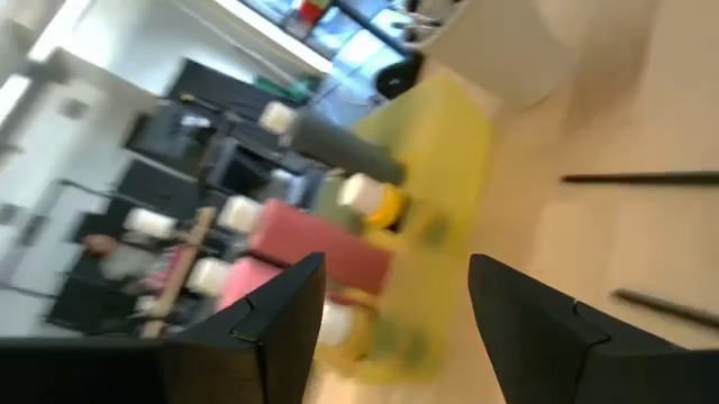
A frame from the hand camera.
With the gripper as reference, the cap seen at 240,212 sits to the left.
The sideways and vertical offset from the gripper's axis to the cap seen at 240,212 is 113 millimeters left and 54 millimeters down.
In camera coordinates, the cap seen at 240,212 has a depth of 304 millimeters.
